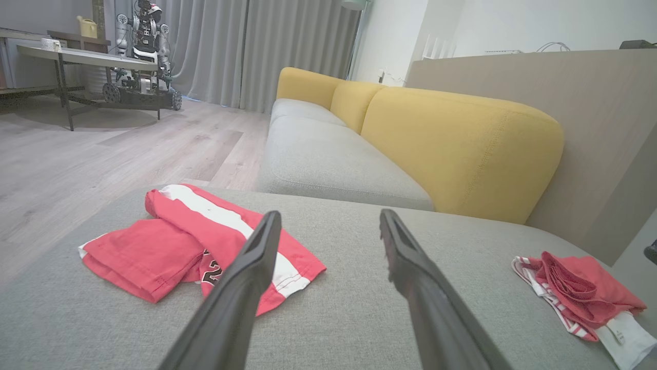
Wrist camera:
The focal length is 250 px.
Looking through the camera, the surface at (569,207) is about 691 mm away.
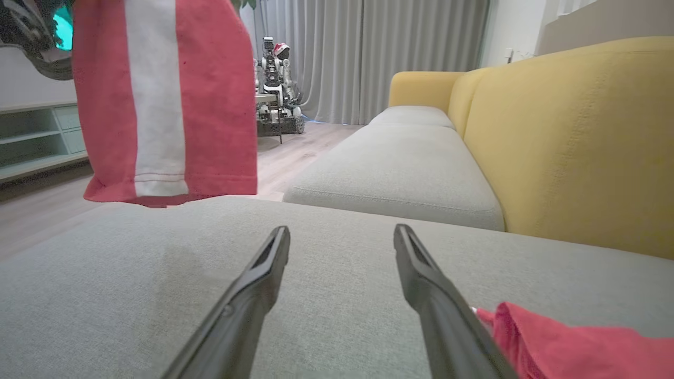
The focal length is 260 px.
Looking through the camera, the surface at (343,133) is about 2948 mm away.
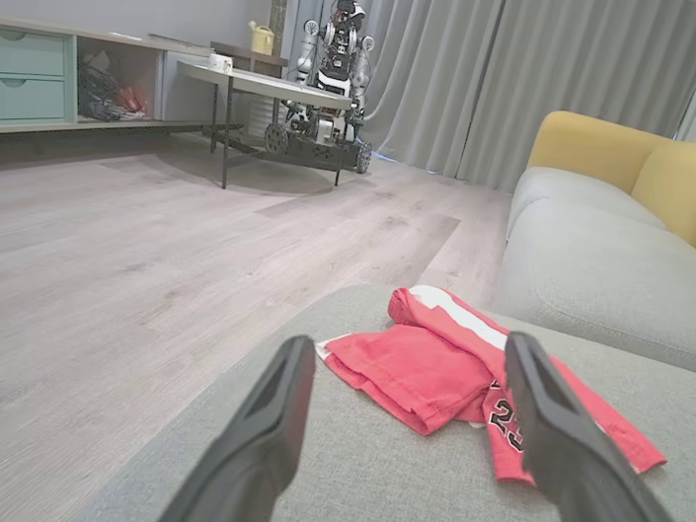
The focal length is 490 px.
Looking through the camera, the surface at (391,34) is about 3509 mm away.
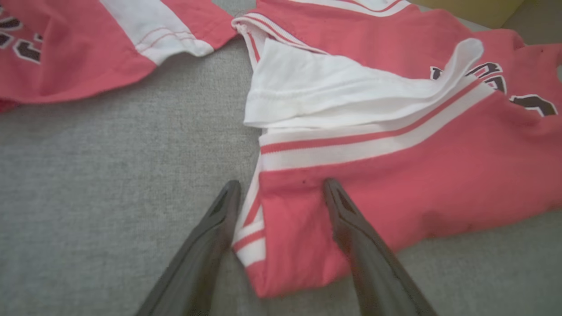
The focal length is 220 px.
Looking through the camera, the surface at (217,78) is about 124 mm away.
